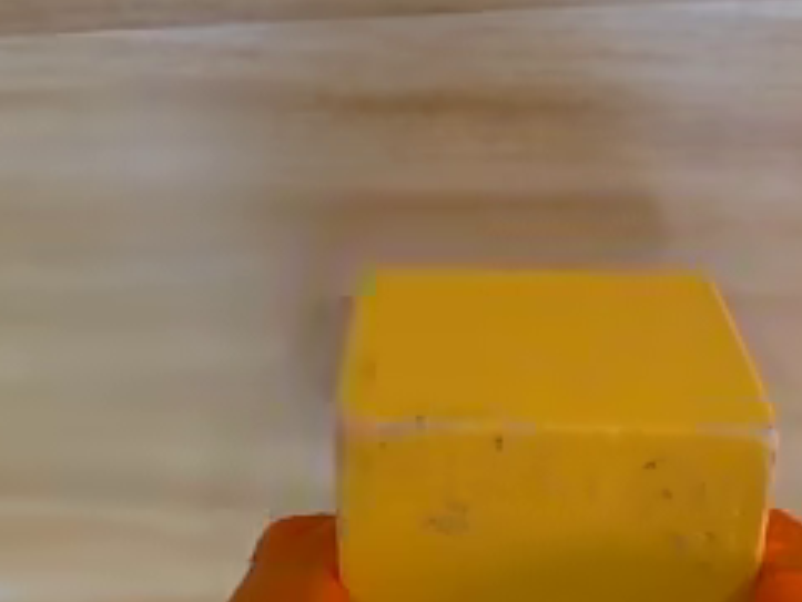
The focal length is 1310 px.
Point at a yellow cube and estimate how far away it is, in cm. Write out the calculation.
Location: (554, 490)
Edges: (342, 520), (765, 525)
Size in the image = sqrt((765 - 342)^2 + (525 - 520)^2) = 423 px
True size: about 4.0 cm
Distance from the camera = focal length * true size / size in the image = 1310 * 4.0 / 423 = 12.4 cm
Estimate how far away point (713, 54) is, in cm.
15.0
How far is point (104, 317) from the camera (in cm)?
16.3
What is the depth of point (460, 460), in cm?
12.1
